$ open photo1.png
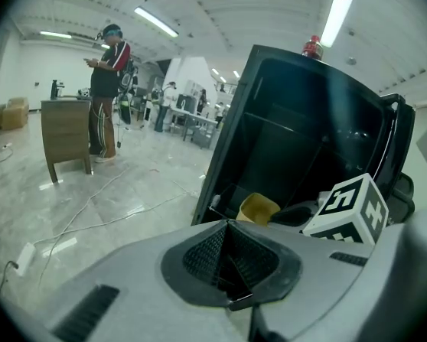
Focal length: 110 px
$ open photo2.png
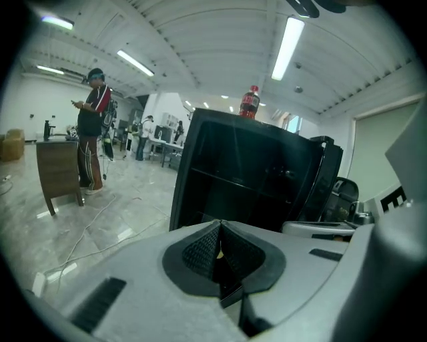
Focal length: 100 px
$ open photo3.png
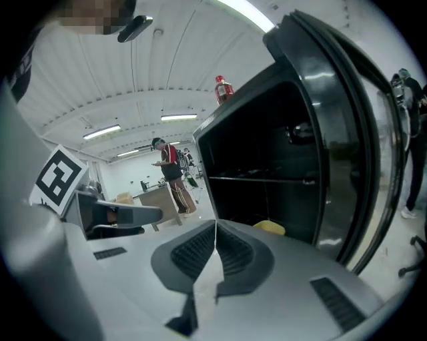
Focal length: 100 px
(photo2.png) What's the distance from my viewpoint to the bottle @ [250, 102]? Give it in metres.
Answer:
Close to 0.27 m.
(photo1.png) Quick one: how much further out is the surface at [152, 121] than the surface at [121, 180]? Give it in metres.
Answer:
by 2.20 m
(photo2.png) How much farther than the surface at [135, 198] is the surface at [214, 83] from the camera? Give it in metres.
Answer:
By about 1.21 m.
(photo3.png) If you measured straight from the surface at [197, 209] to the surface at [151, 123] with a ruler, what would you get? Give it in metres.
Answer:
They're about 3.35 m apart.
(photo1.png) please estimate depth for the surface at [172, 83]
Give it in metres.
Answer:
Estimated at 2.70 m.
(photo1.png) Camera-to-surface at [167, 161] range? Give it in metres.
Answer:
That's 1.78 m.
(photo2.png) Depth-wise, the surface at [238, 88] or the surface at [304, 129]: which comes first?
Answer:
The surface at [238, 88] is closer.
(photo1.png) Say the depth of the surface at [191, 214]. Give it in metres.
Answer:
Around 1.03 m.
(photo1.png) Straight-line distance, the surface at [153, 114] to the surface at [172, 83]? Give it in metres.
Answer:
About 1.10 m.
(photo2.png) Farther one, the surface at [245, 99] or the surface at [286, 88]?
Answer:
Probably the surface at [286, 88].
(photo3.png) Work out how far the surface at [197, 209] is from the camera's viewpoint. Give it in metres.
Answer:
About 1.97 m from the camera.
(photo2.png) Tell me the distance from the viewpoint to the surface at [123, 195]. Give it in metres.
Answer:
About 1.12 m from the camera.
